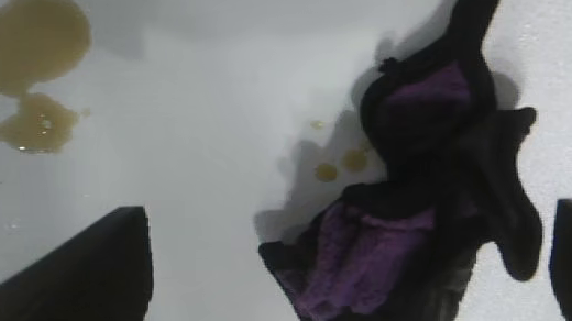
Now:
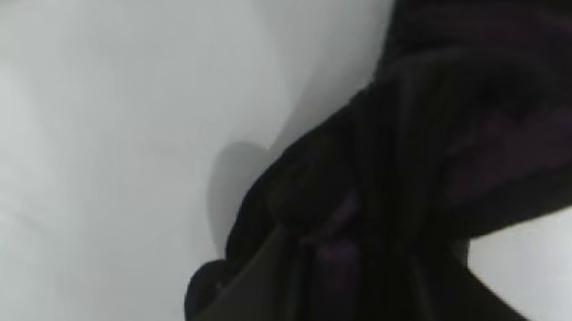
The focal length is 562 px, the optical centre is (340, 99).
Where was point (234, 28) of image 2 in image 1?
out of view
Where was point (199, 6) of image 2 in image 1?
out of view
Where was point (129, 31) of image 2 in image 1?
out of view
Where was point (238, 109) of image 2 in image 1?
out of view
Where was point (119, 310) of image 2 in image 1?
out of view
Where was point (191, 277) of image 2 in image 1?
out of view
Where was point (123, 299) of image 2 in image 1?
out of view
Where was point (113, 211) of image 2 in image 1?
out of view
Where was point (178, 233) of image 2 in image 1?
out of view
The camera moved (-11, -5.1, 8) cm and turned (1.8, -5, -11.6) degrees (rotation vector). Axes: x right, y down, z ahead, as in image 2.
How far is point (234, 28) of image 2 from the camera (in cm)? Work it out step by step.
In image 1: out of view, so can't triangulate
Depth ≈ 13.4 cm
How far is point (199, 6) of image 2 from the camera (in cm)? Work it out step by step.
In image 1: out of view, so can't triangulate
Depth ≈ 13.4 cm
